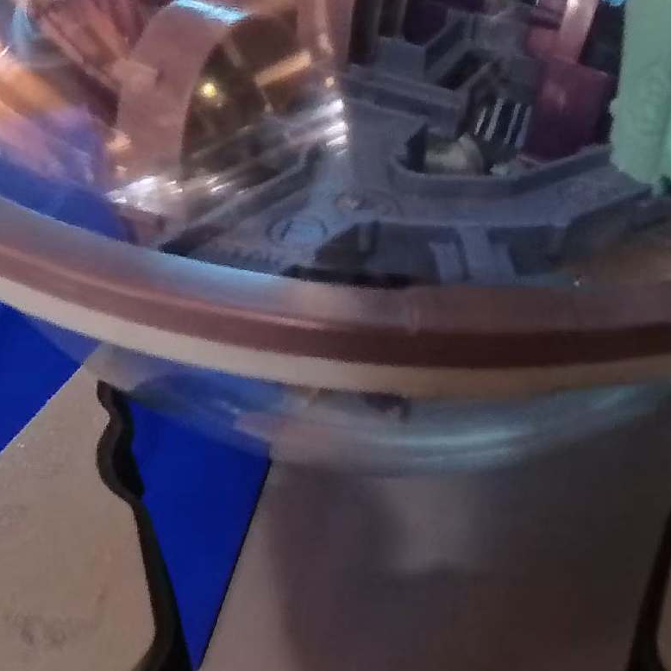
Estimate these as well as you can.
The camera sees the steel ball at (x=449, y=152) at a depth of 6.8 centimeters.
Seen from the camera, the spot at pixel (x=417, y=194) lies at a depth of 6.7 centimeters.
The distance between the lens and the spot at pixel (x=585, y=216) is 6.5 centimeters.
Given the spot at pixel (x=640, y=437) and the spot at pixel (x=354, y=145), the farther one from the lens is the spot at pixel (x=640, y=437).
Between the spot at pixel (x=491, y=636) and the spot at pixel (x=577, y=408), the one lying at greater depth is the spot at pixel (x=491, y=636).
